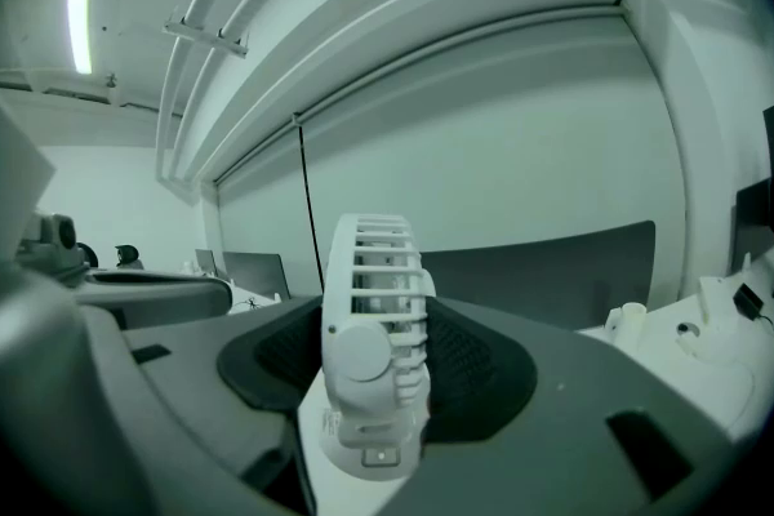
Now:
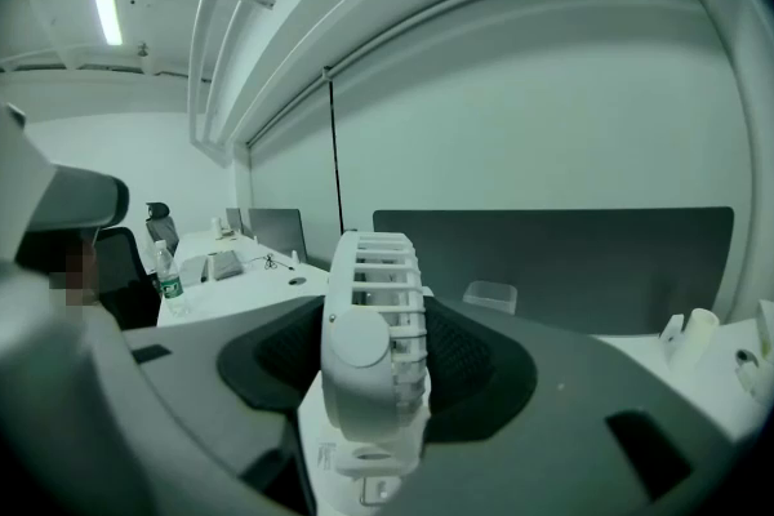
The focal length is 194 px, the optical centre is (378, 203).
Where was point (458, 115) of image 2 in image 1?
[418, 163]
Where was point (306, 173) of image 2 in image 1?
[279, 214]
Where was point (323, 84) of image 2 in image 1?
[292, 129]
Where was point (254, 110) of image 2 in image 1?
[224, 150]
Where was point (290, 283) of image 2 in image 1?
hidden
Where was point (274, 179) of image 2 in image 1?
[245, 219]
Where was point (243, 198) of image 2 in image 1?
[213, 239]
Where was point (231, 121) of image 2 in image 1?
[199, 159]
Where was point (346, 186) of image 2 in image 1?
[320, 227]
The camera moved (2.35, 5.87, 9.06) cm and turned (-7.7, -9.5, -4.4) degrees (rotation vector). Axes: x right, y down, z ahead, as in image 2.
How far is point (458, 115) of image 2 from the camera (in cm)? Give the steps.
Same point in image 1: (418, 163)
Lens distortion: too large to triangulate
Estimated depth ≈ 60.0 cm
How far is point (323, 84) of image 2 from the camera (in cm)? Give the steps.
Same point in image 1: (292, 129)
Lens distortion: too large to triangulate
Estimated depth ≈ 106.7 cm
